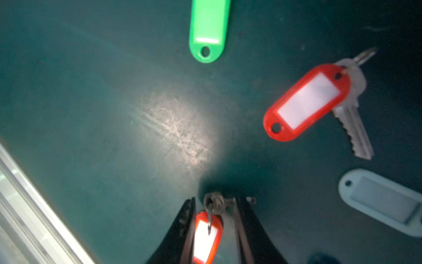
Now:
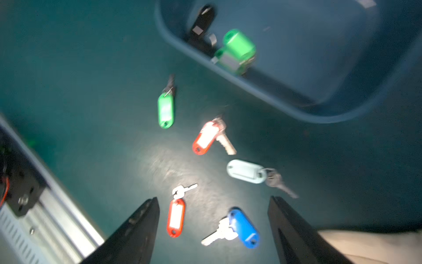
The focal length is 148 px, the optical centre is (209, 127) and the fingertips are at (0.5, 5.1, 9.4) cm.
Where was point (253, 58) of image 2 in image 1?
out of view
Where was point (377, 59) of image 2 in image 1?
out of view
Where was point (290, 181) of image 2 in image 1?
out of view
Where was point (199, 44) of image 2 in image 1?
out of view
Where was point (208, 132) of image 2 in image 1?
[313, 91]
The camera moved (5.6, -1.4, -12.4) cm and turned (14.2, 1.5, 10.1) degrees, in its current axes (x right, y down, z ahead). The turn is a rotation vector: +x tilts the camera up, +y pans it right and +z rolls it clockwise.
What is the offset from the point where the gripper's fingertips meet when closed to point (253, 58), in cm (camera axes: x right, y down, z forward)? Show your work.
Match in image 1: out of view, so can't triangulate
Estimated depth ≈ 21.0 cm
Right of the camera ≈ 6.2 cm
Down from the camera ≈ -9.1 cm
Offset = (right, down, depth) − fingertips = (6.2, -9.1, 21.0) − (0.5, 5.1, 9.4) = (5.7, -14.2, 11.6) cm
Is that point where the fingertips would close? no
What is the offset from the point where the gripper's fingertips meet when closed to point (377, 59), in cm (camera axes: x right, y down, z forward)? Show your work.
Match in image 1: out of view, so can't triangulate
Estimated depth ≈ 15.0 cm
Right of the camera ≈ 17.1 cm
Down from the camera ≈ -6.5 cm
Offset = (right, down, depth) − fingertips = (17.1, -6.5, 15.0) − (0.5, 5.1, 9.4) = (16.6, -11.6, 5.6) cm
Is that point where the fingertips would close? no
